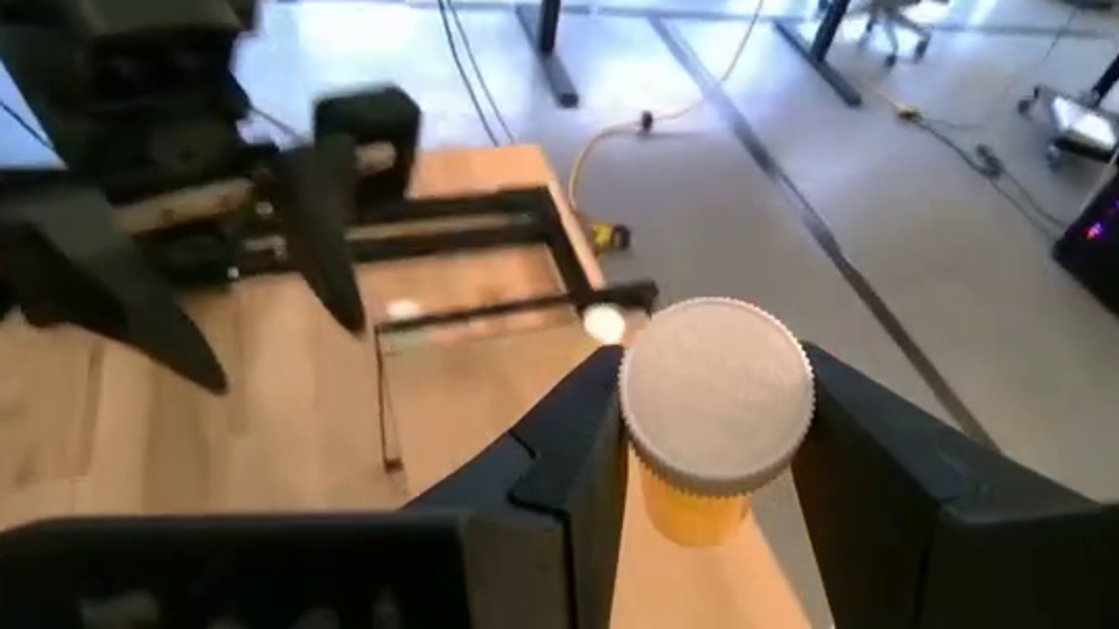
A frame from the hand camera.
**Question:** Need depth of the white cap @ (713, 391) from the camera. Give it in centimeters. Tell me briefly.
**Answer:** 8.7 cm, roughly.

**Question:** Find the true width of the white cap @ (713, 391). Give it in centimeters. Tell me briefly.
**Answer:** About 2.5 cm, judging by the image.

